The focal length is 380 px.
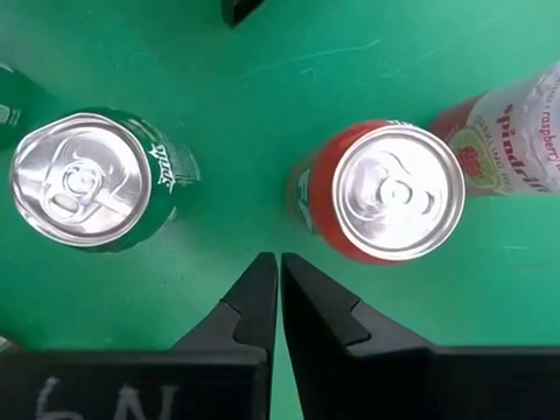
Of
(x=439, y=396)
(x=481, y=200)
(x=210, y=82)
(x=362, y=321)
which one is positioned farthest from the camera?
(x=481, y=200)

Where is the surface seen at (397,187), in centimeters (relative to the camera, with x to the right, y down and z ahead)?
(4.6, -0.9, 15.4)

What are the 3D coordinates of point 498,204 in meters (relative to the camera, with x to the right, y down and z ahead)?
(0.157, -0.004, 0.285)

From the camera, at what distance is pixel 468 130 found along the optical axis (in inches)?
8.55

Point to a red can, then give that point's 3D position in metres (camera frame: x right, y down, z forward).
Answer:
(380,191), at (0.039, -0.007, 0.153)

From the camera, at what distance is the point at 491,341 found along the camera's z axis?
11.34 inches

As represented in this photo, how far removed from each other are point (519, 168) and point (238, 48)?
0.616 feet

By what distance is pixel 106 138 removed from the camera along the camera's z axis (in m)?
0.140

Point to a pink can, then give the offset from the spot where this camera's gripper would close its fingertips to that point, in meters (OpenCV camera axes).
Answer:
(543, 117), offset (0.109, -0.057, 0.058)

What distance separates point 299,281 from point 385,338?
27 mm

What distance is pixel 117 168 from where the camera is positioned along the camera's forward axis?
0.140 meters

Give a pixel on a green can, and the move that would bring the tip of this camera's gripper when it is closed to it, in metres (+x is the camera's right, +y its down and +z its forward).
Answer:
(93, 181), offset (-0.072, -0.029, 0.029)

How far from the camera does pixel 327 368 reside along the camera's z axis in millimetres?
69

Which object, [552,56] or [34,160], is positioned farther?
[552,56]

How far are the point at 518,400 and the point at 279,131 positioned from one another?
0.800 ft

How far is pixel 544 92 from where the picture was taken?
17.1 centimetres

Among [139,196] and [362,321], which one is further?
[139,196]

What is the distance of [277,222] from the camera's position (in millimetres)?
272

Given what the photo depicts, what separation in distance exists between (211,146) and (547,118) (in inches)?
7.43

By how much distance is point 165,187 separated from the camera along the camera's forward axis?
0.154m
